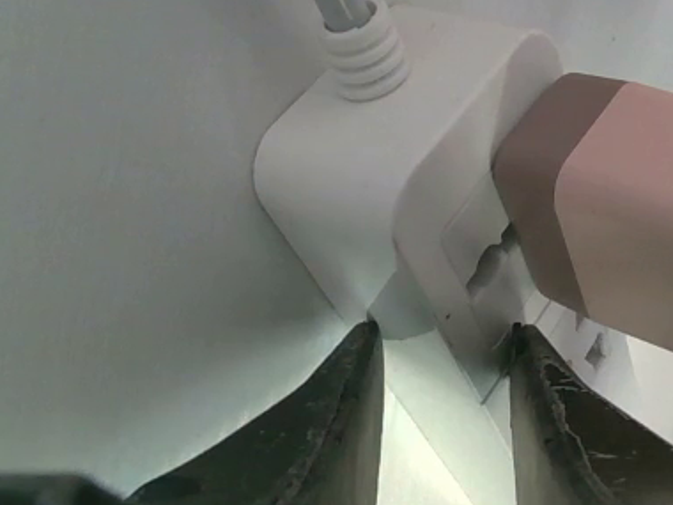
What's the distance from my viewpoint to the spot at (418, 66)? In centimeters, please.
Around 12cm.
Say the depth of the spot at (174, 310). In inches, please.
Around 5in.
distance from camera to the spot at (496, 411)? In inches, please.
Around 6in.
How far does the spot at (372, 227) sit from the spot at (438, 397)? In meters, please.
Around 0.06m.
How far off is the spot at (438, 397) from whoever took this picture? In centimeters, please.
Around 15cm.
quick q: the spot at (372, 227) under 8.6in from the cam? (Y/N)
Y.
